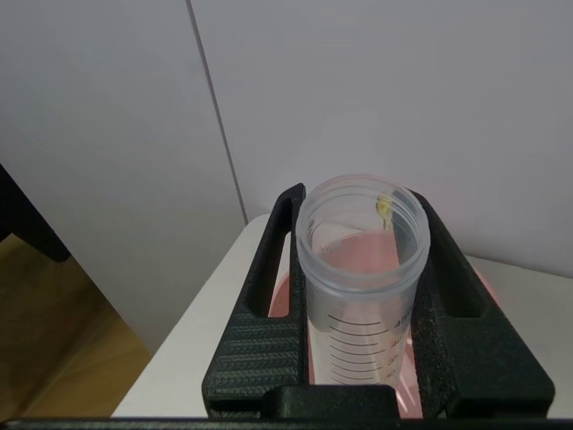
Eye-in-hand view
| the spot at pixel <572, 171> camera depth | 25.9 centimeters. |
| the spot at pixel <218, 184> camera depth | 42.3 centimeters. |
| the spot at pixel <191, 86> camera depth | 34.1 centimeters. |
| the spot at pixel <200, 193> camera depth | 44.6 centimeters. |
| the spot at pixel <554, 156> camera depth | 25.7 centimeters. |
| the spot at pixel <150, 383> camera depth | 31.4 centimeters. |
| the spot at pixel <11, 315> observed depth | 146.0 centimeters. |
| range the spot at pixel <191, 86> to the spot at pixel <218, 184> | 11.5 centimeters. |
